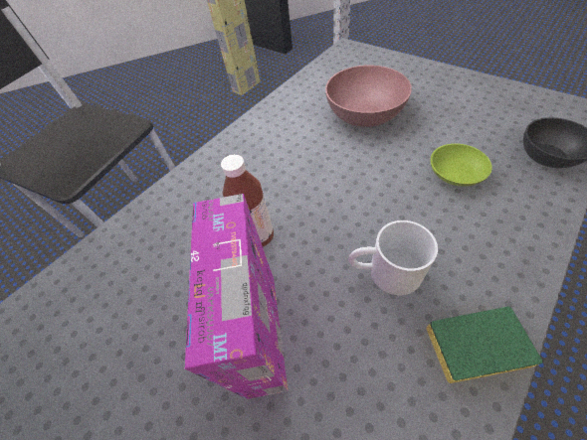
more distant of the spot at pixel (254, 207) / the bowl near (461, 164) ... bowl near (461, 164)
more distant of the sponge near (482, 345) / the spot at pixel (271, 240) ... spot at pixel (271, 240)
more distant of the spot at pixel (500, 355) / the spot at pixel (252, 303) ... spot at pixel (500, 355)
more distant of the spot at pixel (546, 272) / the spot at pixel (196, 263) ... spot at pixel (546, 272)
